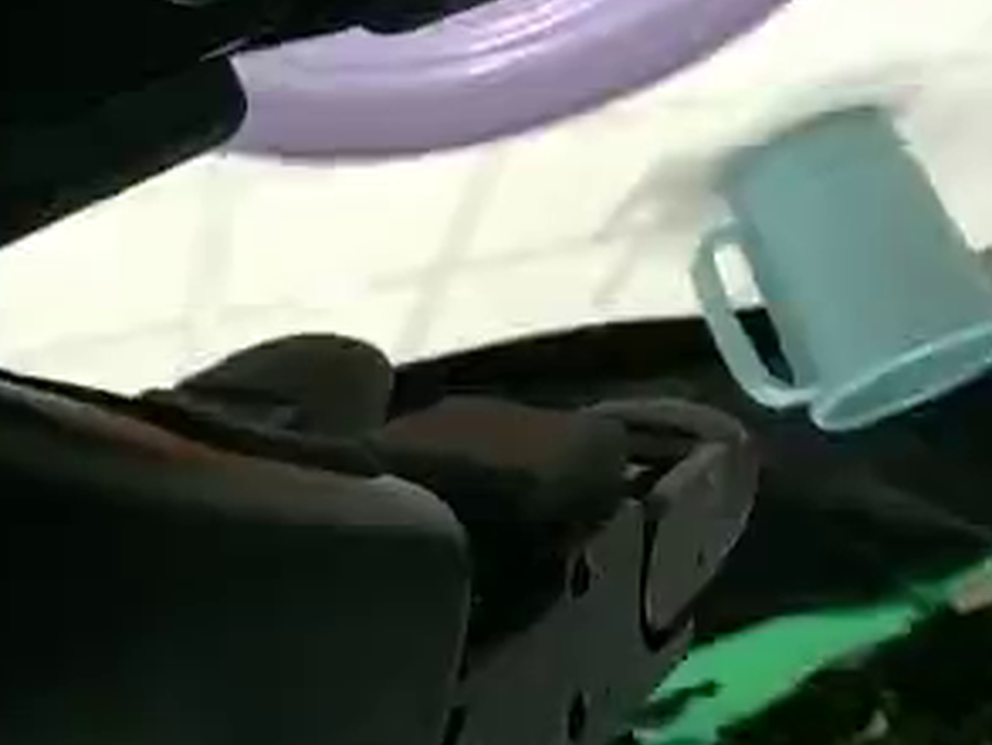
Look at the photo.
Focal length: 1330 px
Is the teal mug more than 0.13 metres wide from edge to edge?
no
Must the teal mug go left or right to be in the horizontal centre of the picture?
left
